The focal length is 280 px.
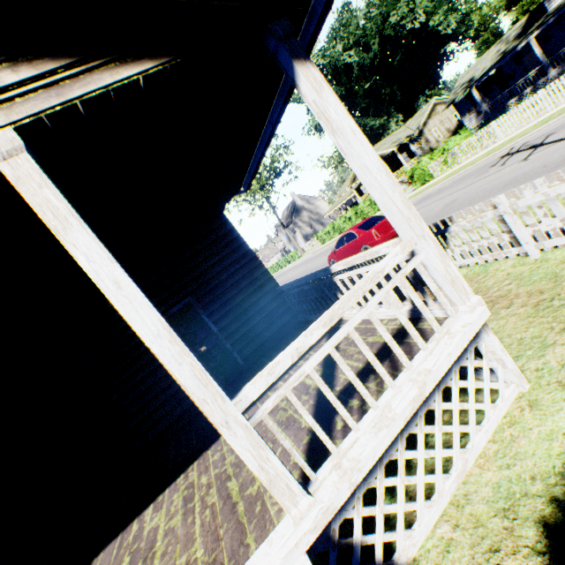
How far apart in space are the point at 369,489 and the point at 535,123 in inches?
783

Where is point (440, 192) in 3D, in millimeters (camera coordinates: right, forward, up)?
(9099, 16312, 5225)

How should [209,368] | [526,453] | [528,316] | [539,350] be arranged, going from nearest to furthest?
[526,453] < [539,350] < [528,316] < [209,368]

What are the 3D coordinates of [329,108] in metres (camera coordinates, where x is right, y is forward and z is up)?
(0.46, 2.73, 1.68)

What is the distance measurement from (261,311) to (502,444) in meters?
5.41

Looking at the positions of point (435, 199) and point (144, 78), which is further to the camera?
point (435, 199)

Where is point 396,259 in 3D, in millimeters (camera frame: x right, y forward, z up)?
(1131, 2795, 231)

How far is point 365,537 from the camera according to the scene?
2.35 meters

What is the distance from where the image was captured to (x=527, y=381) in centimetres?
310

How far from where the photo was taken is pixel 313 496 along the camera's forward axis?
2.18 metres

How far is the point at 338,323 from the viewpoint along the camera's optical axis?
5.47 metres

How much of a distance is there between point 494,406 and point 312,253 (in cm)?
3564

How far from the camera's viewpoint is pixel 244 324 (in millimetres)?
7168

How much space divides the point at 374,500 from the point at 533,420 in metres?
1.79

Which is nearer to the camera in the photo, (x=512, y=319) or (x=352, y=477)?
(x=352, y=477)

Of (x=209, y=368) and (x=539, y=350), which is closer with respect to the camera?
(x=539, y=350)

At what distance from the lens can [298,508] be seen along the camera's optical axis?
2121 millimetres

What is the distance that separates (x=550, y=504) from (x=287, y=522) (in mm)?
2003

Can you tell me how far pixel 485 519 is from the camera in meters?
2.32

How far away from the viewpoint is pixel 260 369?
20.4ft

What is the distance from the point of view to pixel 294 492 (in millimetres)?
2135

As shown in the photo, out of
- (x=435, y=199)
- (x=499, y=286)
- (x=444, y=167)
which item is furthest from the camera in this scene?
(x=444, y=167)

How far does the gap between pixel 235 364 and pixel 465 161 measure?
21.2 m
